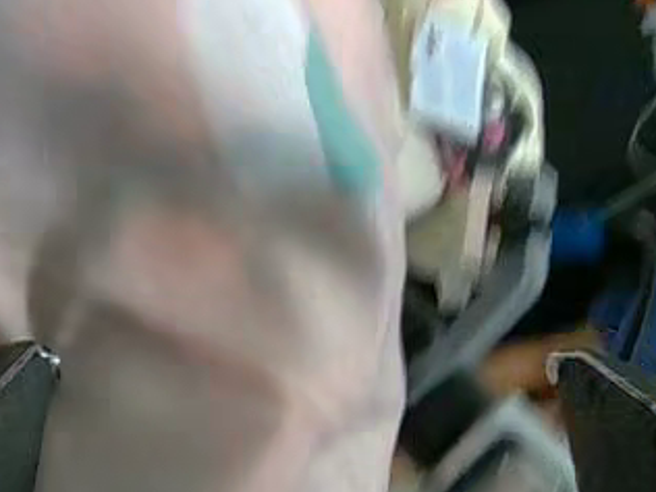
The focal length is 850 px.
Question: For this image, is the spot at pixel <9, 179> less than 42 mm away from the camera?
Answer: No.

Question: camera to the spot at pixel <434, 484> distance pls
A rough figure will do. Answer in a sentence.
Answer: The range from the camera to the spot at pixel <434, 484> is 345 mm.

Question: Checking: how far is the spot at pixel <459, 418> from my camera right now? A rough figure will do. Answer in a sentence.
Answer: Seen from the camera, the spot at pixel <459, 418> lies at a depth of 350 mm.

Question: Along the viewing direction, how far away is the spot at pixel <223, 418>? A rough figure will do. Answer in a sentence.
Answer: Along the camera's viewing axis, the spot at pixel <223, 418> is 122 mm out.

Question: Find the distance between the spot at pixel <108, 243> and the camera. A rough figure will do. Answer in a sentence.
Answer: The spot at pixel <108, 243> is at a depth of 115 mm.

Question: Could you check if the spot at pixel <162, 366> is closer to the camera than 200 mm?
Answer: Yes.

